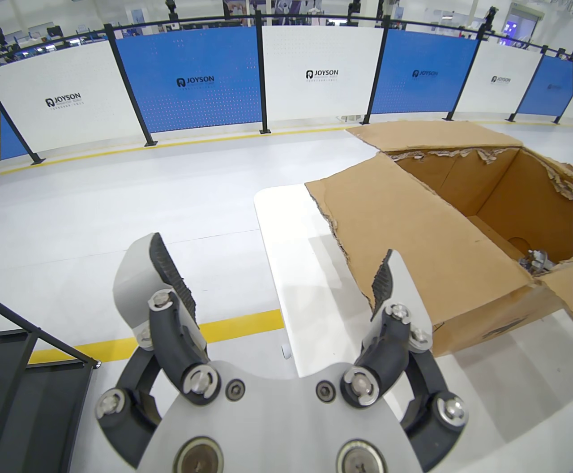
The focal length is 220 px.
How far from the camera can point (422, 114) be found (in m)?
2.988

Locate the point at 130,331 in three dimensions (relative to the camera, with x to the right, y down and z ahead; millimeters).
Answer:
(-685, 417, 968)

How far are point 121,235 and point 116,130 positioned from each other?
5.813ft

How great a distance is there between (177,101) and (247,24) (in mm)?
1085

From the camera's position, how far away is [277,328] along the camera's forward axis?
0.985m

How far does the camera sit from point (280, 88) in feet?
8.094

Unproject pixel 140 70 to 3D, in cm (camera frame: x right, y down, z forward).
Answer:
(-140.8, -174.6, 206.1)

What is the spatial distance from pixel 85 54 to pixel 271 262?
302.1cm

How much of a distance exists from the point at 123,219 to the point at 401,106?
3.566 meters

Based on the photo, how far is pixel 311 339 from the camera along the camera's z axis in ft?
0.894

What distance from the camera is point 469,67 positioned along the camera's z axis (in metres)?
2.621

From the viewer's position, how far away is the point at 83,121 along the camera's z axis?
2.228 meters

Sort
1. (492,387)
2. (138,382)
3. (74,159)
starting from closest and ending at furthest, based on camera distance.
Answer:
(138,382) < (492,387) < (74,159)

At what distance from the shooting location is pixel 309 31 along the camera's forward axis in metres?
2.134

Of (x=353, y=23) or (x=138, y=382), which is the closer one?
(x=138, y=382)

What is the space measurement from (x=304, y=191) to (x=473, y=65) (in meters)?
4.027

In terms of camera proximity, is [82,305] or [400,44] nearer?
[82,305]

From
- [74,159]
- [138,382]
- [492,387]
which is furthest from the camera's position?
[74,159]

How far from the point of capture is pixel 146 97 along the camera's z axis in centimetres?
223.5

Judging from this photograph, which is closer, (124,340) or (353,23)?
(124,340)

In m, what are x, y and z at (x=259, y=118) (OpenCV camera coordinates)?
(-0.231, -1.545, 2.655)

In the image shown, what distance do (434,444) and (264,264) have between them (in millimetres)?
1188

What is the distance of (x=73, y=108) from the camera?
211.9 centimetres
